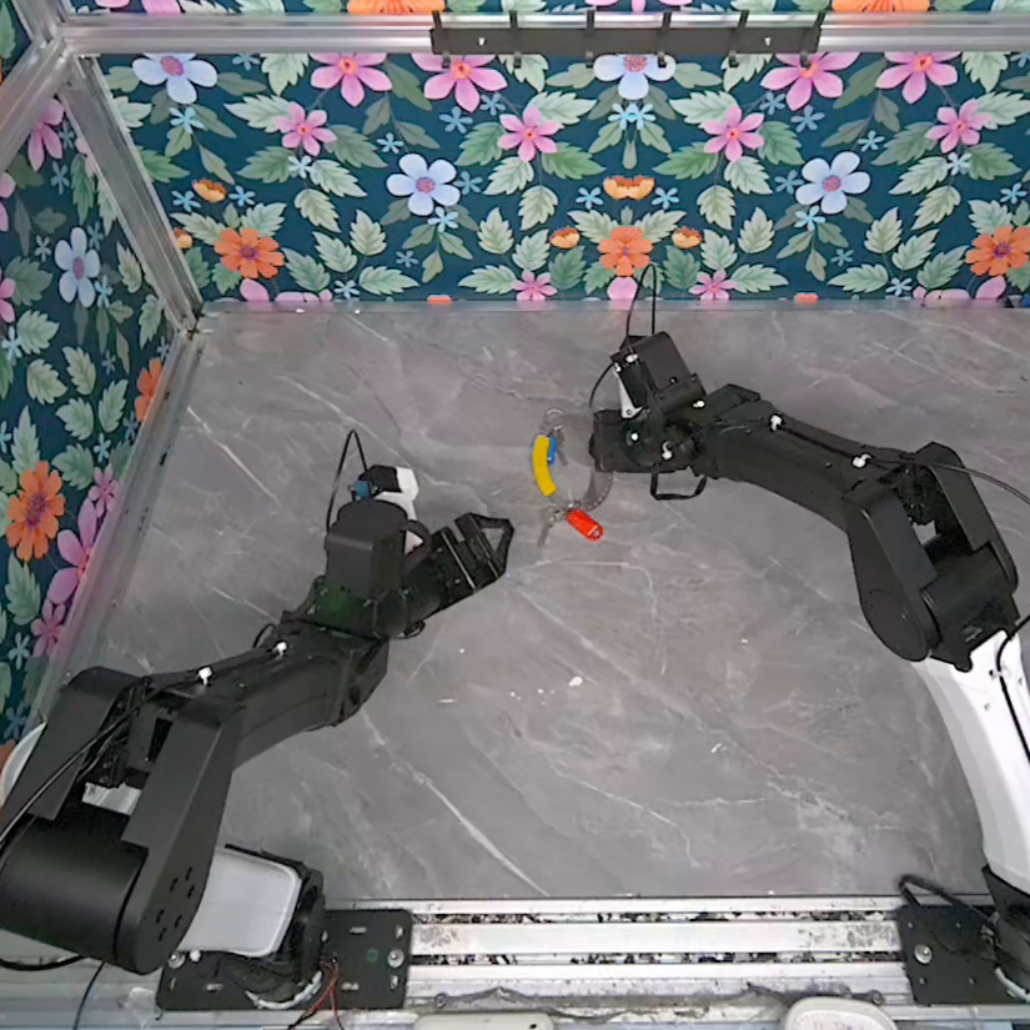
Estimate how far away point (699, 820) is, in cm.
83.0
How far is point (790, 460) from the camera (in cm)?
70.4
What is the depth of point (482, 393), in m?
1.144
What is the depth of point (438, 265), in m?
1.217
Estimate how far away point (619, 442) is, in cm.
96.4
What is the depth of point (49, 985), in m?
0.747
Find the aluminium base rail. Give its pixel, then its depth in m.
(460, 960), 0.767 m
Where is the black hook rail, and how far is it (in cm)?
(667, 41), 93.4 cm
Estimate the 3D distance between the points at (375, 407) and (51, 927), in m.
0.737
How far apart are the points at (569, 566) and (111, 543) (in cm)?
53.8
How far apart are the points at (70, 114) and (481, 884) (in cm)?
89.6
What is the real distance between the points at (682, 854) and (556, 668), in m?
0.205
